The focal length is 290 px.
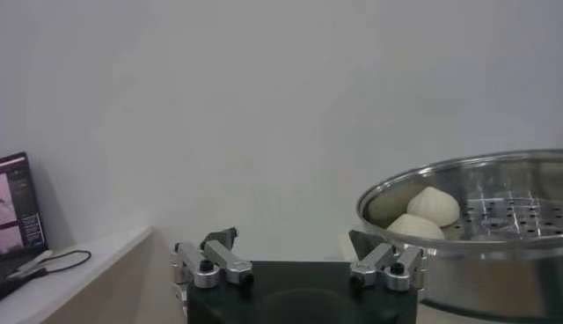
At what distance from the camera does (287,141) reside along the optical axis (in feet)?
2.222

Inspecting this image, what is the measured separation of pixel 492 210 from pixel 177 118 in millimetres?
650

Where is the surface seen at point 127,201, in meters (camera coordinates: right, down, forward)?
(-0.398, 0.097, 0.736)

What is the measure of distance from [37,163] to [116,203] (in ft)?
0.767

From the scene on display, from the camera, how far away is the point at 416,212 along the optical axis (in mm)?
446

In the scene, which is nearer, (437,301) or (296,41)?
(437,301)

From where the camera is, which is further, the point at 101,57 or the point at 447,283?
the point at 101,57

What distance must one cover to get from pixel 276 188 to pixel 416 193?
325 millimetres

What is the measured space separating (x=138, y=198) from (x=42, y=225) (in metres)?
0.245

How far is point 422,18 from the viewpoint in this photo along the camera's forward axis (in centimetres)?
60.8

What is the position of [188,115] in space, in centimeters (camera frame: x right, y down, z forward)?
(-22.5, -11.3, 69.0)

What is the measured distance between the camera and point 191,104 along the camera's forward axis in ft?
2.251

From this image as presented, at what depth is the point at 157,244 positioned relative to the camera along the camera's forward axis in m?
0.744

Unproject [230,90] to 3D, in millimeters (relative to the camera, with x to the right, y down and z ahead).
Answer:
(-121, -169, 673)

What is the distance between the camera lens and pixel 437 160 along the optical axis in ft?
2.138

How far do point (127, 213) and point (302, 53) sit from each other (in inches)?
23.16

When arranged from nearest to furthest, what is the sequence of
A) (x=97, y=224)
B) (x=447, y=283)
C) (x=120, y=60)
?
(x=447, y=283)
(x=120, y=60)
(x=97, y=224)

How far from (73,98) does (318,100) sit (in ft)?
1.983

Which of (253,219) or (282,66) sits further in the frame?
(253,219)

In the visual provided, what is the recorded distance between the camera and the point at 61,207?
75.4 cm

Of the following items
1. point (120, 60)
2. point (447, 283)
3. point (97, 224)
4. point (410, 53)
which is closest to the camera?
point (447, 283)

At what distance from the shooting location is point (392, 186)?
0.464 m

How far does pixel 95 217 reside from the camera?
750 millimetres
